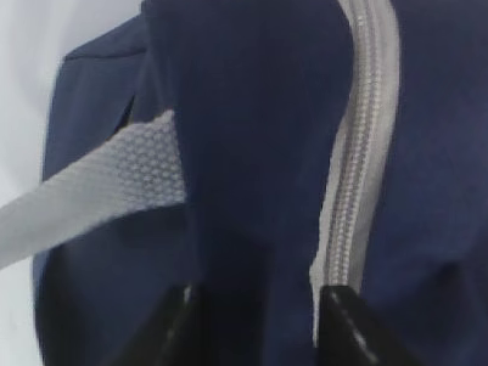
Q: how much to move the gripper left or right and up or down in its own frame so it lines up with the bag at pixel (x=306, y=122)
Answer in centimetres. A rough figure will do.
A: right by 1 centimetre / up by 4 centimetres
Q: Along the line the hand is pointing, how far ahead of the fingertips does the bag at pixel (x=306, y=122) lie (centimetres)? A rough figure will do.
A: around 2 centimetres
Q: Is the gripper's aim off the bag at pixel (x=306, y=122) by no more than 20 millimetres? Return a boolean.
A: false
